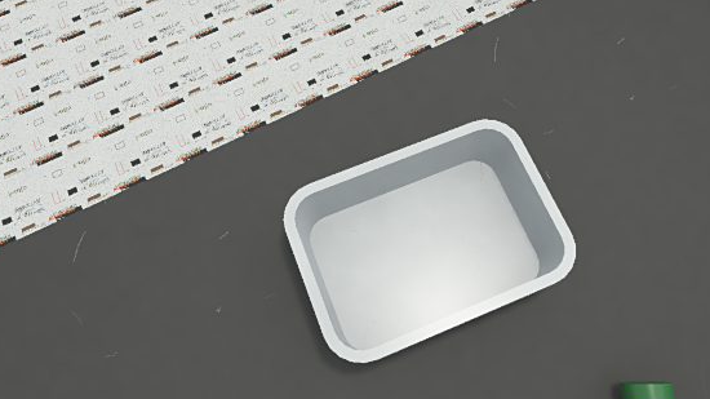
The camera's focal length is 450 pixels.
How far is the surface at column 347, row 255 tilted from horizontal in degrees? 0
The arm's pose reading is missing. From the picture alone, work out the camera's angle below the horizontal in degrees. 70
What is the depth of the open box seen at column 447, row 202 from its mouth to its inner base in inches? 2.1
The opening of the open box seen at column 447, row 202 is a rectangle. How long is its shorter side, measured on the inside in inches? 4.2
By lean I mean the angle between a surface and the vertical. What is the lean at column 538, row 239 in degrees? 0
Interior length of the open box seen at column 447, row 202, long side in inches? 6.0
